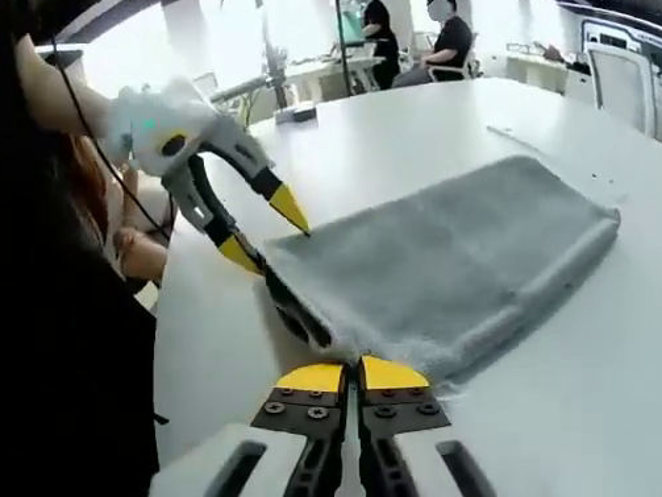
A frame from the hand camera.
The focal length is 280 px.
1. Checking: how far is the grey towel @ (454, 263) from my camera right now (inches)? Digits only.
8.0
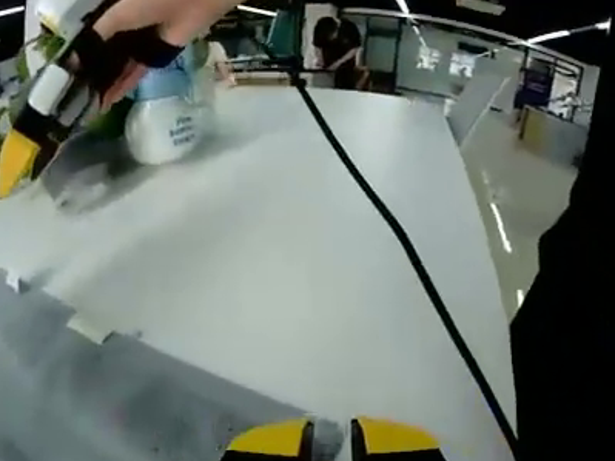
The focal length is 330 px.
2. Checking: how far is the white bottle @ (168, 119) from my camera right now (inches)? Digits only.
15.7
